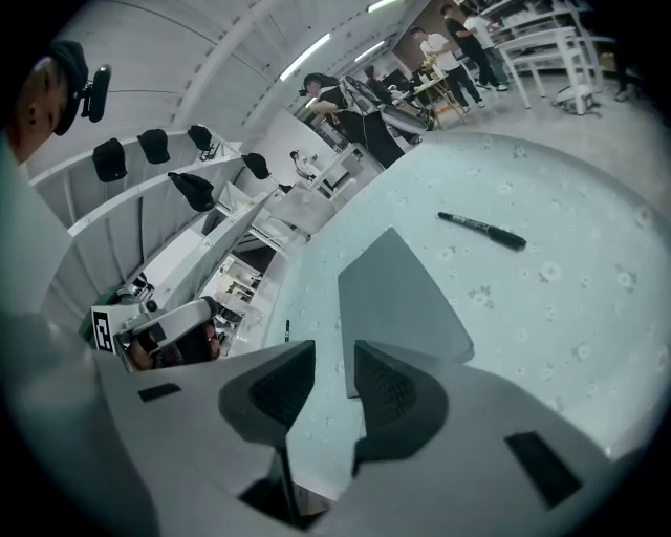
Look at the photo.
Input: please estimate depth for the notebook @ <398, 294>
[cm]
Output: It's about 18.7 cm away.
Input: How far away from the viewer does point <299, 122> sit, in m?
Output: Maybe 3.665 m.
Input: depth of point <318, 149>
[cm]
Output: 423.9 cm or so.
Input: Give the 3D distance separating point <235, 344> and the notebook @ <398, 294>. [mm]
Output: 1034 mm or so.
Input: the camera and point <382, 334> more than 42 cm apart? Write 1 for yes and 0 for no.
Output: 0
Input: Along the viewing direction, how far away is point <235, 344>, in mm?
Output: About 808 mm from the camera.
